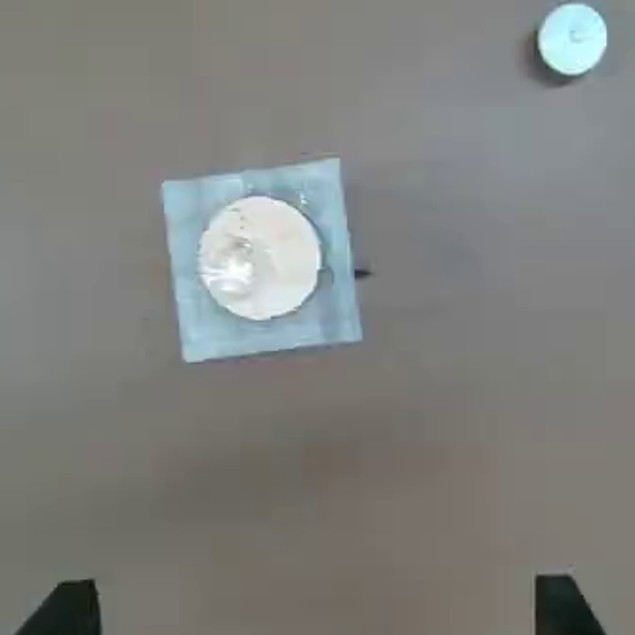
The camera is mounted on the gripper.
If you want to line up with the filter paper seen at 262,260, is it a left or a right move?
left

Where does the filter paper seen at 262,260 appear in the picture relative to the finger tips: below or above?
above

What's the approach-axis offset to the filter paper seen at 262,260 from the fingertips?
roughly 13.8 in

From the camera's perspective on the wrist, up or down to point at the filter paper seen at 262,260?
up

